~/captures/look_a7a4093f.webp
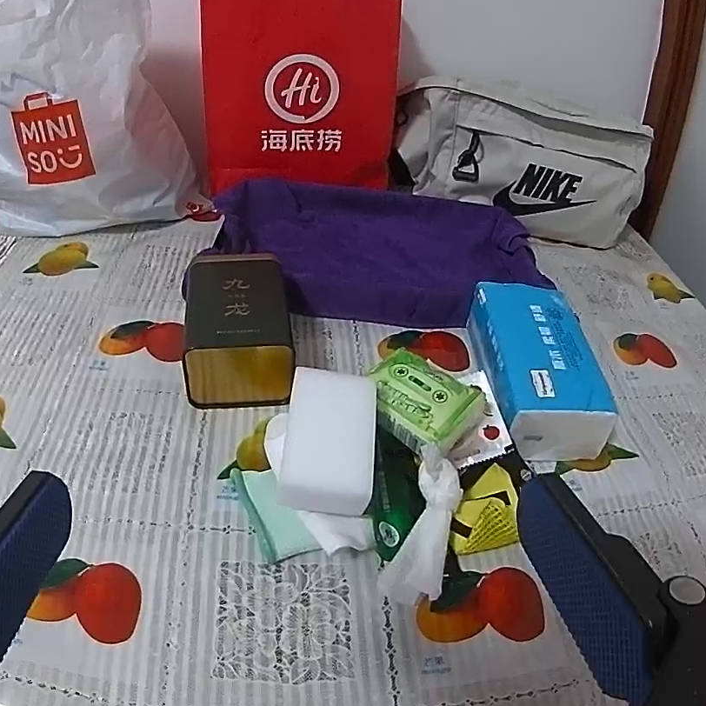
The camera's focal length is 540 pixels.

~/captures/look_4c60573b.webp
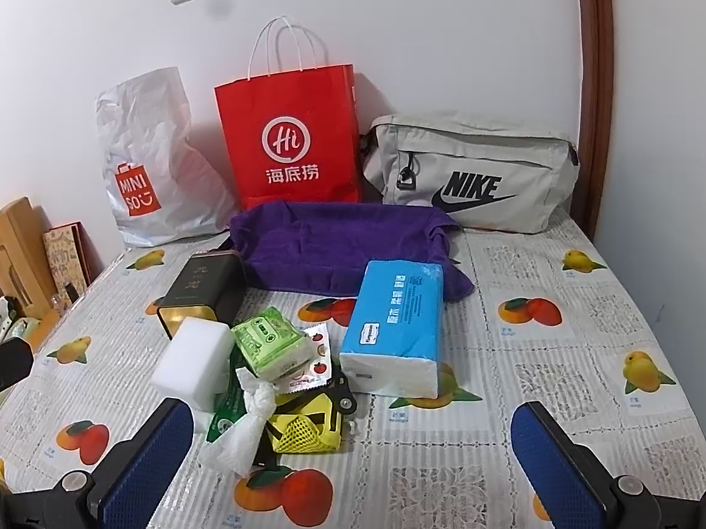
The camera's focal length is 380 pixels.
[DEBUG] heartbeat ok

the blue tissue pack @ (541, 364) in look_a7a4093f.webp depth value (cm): 37.0
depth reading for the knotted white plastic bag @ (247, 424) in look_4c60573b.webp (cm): 29.5
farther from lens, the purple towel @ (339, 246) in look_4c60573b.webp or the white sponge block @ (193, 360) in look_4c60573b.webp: purple towel
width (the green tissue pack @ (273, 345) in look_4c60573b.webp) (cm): 5.6
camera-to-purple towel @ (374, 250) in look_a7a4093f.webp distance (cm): 58.8
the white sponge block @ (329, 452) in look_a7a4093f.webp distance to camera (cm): 28.5
